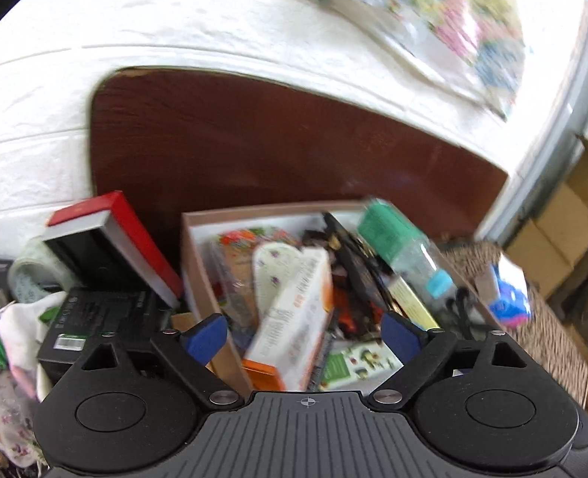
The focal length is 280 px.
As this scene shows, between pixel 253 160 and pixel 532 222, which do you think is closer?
pixel 253 160

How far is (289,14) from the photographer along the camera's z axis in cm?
19.7

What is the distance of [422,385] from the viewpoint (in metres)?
0.061

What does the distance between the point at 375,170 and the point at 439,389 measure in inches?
13.26

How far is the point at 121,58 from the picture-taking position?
6.37 inches

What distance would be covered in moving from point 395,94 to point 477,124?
259 millimetres

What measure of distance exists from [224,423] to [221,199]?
259 mm

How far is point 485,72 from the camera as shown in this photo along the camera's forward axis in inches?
11.47

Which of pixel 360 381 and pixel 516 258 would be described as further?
pixel 516 258

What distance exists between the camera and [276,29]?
0.205 m

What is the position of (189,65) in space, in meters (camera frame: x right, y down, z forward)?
(-0.092, -0.152, 0.197)

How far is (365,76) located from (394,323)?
0.283 metres

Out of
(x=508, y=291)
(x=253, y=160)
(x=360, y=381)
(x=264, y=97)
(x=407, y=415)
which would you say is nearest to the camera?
(x=407, y=415)

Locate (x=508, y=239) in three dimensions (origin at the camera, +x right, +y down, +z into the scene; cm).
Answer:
(111.3, -0.6, 113.5)

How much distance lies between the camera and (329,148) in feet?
0.996

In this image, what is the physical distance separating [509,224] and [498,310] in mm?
804

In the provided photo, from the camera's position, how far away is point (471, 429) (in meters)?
0.040

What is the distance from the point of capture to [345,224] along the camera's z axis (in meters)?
0.369

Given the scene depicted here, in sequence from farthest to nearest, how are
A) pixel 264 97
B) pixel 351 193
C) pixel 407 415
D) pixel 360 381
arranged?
1. pixel 351 193
2. pixel 264 97
3. pixel 360 381
4. pixel 407 415

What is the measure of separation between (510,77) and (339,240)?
38.9 centimetres

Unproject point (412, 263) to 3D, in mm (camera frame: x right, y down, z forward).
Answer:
(142, 29, 312)

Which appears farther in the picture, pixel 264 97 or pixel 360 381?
pixel 264 97

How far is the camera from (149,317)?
20.7 centimetres
